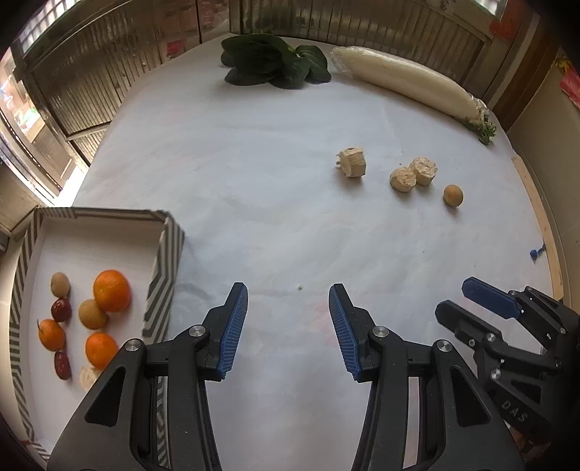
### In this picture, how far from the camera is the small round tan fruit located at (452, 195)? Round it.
about 19 cm

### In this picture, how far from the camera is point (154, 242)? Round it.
about 16 cm

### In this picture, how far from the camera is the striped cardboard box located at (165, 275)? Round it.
about 14 cm

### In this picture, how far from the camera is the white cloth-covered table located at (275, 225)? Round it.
about 18 cm

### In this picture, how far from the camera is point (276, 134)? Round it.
about 22 cm

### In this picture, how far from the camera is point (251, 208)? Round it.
about 18 cm

